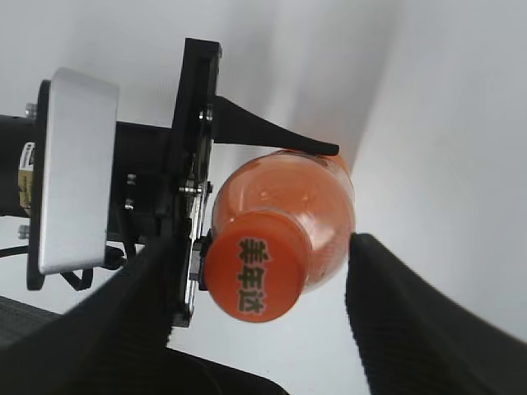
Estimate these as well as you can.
1. What width must the gripper clear to close on the cap at pixel (257, 261)? A rough figure will do. Tell me briefly.
It's about 1 inch across.
2. How far away does the bottle sit from the point where this was shot? A rough figure will do. Tell me briefly.
It's 5 inches away.
3. Depth of the cap at pixel (257, 261) from the viewer? A rough figure will do. Tell me briefly.
4 inches from the camera.
